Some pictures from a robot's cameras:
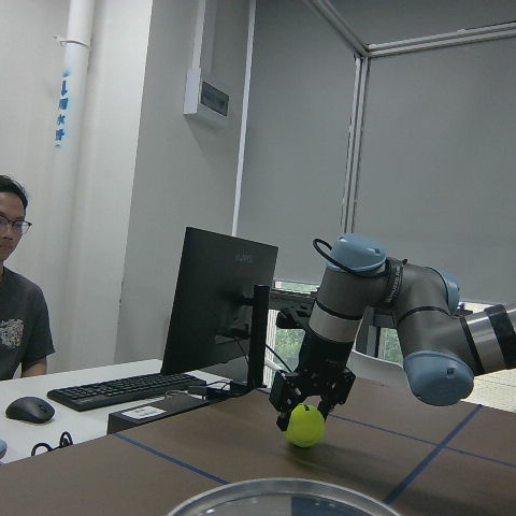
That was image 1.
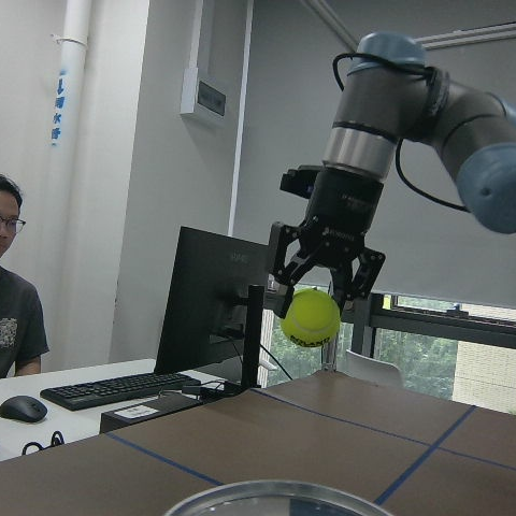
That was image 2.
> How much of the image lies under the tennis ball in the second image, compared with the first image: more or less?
More.
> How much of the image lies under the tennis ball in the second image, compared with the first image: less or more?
More.
